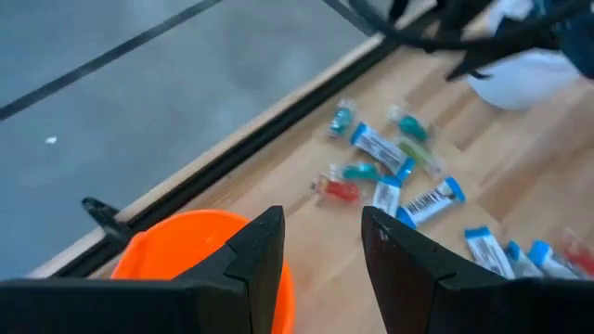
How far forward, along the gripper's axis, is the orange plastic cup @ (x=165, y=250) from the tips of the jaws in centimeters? about 12.9 centimeters
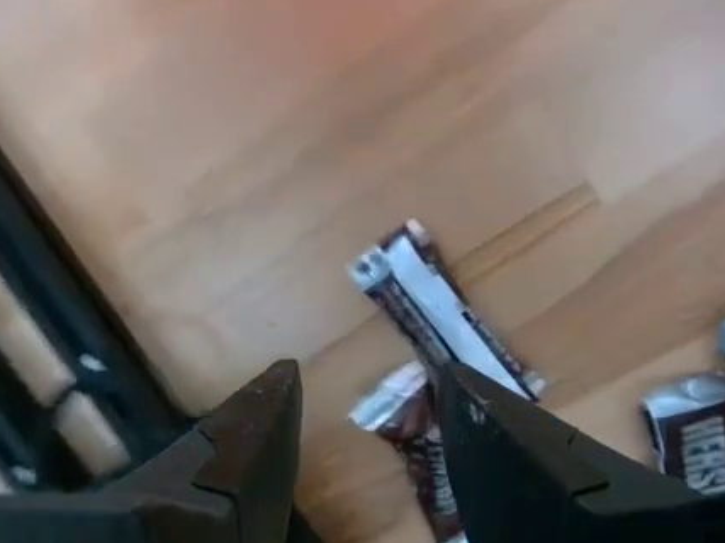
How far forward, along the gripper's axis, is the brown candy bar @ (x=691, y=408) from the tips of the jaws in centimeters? about 6.2 centimeters
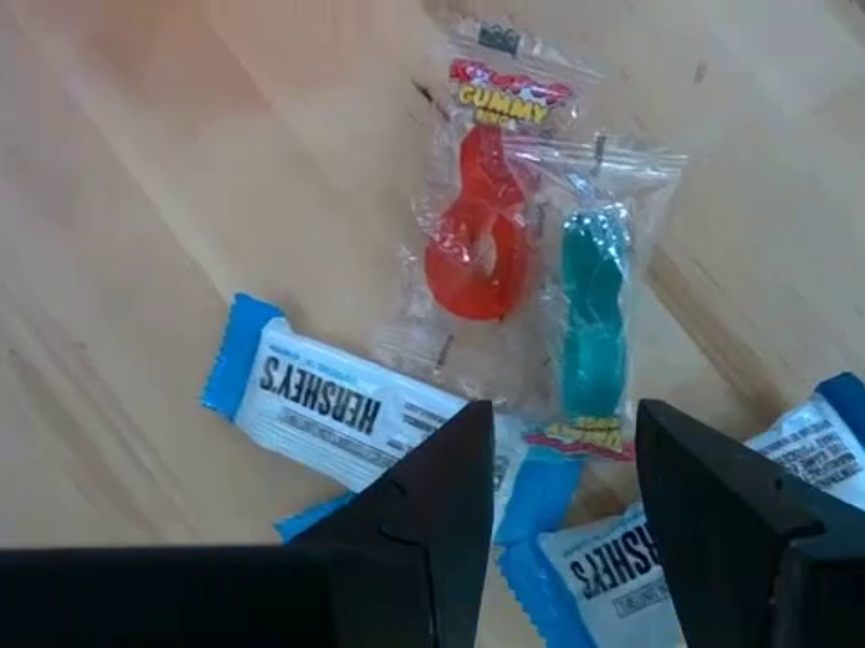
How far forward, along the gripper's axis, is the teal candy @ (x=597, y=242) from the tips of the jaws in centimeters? about 2.6 centimeters
